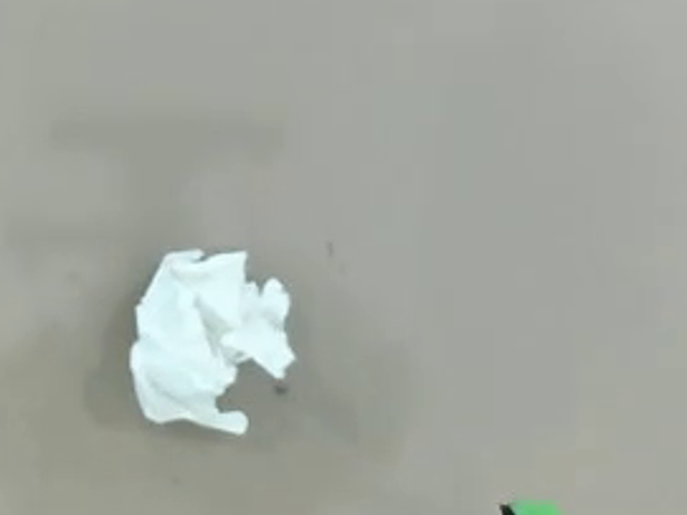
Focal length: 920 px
Q: Is the camera closer to the spot at (665,19) than to the spot at (72,92)? Write 1 for yes and 0 for no.
A: 0
Q: Checking: how far is the spot at (100,39) from the spot at (120,478) in cm?
A: 15.2 cm
Q: Camera distance of the spot at (100,39) in cm?
A: 30.5 cm
Q: How far is the spot at (120,478) from where the picture was taken in cm?
A: 30.6 cm
Q: Depth estimate for the spot at (531,3), please. Give it in cm.
A: 34.1 cm
Q: Range to the spot at (647,361) in cm?
A: 35.2 cm
Q: How far into the scene is the spot at (564,82), counting from the camera in cm?
A: 34.4 cm
